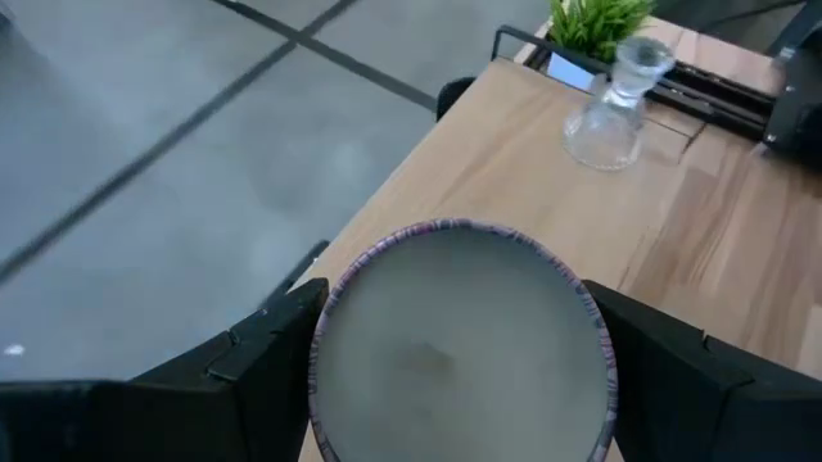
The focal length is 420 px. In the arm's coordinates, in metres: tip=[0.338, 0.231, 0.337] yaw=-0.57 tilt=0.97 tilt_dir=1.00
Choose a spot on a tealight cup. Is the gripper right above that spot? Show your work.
Tealight cup: at (457, 347)
Spot straight below the gripper: (452, 307)
Offset right in the image: about -0.001 m
Offset up in the image: about -0.019 m
Image right, in the arm's axes = (cos(yaw), sin(yaw)) = (cos(-0.57), sin(-0.57)) = (0.842, -0.540)
Image up, in the arm's axes = (-sin(yaw), cos(yaw)) = (0.540, 0.842)
Move = offset right * image right + offset up * image up = -0.001 * (0.842, -0.540) + (-0.019) * (0.540, 0.842) = (-0.011, -0.015) m
New position = tip + move = (0.338, 0.231) + (-0.011, -0.015) = (0.327, 0.216) m
Distance to move = sqrt((-0.011)^2 + (-0.015)^2) = 0.019 m
Lined up (within 0.02 m)? 0.019 < 0.02, so yes
